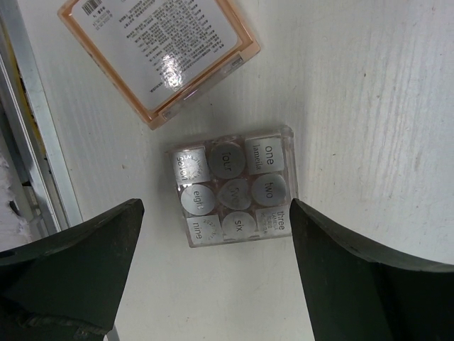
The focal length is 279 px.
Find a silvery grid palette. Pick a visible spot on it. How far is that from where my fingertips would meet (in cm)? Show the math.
Where the fingertips would meet: pixel (215, 205), depth ~ 14.9 cm
Silvery grid palette: pixel (230, 188), depth ~ 15.8 cm
Ahead = object depth - fingertip depth = 15.8 - 14.9 = 0.9 cm
Right of the fingertips ~ 0.8 cm
Down from the fingertips ~ -0.9 cm
Straight-line distance = sqrt(ahead**2 + right**2 + down**2) = sqrt(0.9**2 + 0.8**2 + (-0.9)**2) = 1.5 cm
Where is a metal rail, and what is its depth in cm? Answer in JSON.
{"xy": [35, 142], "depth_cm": 17.2}
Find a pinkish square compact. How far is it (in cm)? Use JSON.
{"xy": [159, 57], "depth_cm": 13.4}
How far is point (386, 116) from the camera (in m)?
0.15
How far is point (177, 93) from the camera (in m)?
0.14
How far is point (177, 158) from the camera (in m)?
0.15
